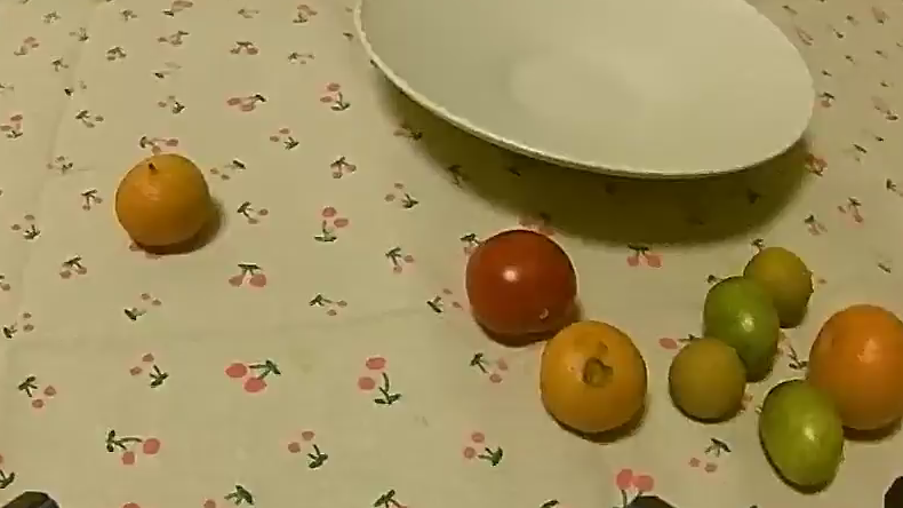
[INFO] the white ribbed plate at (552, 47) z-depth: 40.7 cm
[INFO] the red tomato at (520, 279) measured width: 3.7 cm
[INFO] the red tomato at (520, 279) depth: 27.2 cm
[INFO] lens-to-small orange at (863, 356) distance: 24.3 cm
